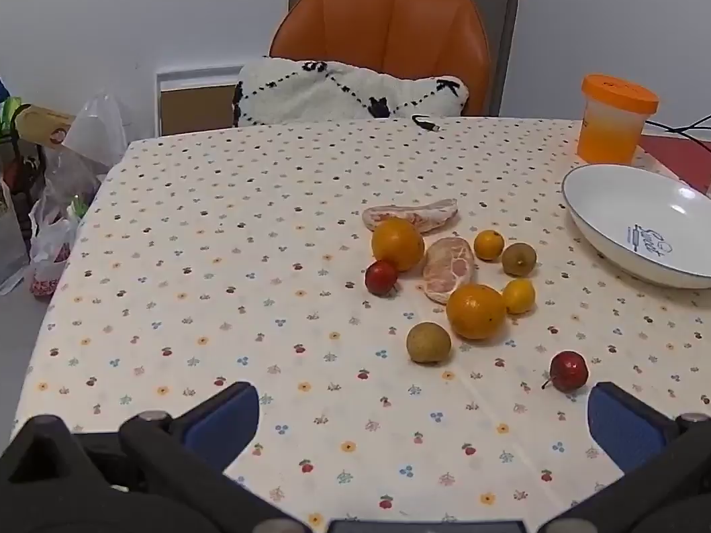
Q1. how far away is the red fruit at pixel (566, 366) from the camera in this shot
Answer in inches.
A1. 12 in

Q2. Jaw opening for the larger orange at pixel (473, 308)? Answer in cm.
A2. 4 cm

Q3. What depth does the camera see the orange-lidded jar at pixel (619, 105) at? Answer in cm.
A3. 55 cm

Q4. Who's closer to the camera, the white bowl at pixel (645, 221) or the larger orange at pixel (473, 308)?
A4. the larger orange

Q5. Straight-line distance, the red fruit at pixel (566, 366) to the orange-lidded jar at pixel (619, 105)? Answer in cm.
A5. 39 cm

